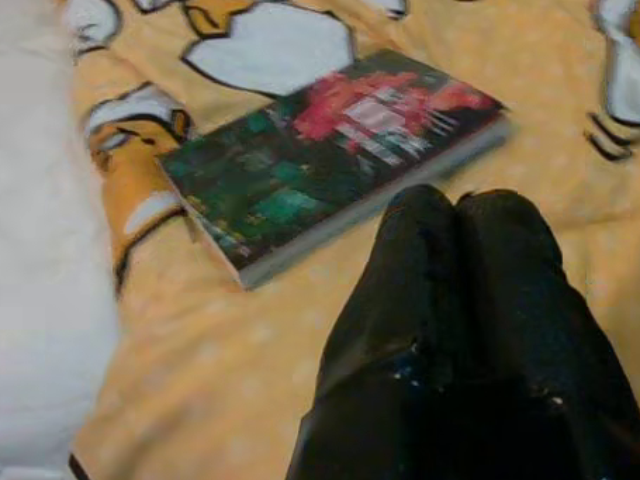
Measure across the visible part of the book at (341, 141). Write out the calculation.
Actual size ≈ 18.9 cm
Edges: (202, 224), (452, 77)
Apparent size = √((452 − 202)² + (224 − 77)²) = 290 px
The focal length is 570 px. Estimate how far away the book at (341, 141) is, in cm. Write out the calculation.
Depth = focal length × actual size ÷ apparent size = 570 × 18.9 ÷ 290 = 37.1 cm
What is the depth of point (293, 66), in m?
0.44
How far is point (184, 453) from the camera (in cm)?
26.8
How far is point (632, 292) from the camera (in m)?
0.31
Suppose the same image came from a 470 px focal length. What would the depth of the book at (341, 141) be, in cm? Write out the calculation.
Depth = focal length × actual size ÷ apparent size = 470 × 18.9 ÷ 290 = 30.6 cm
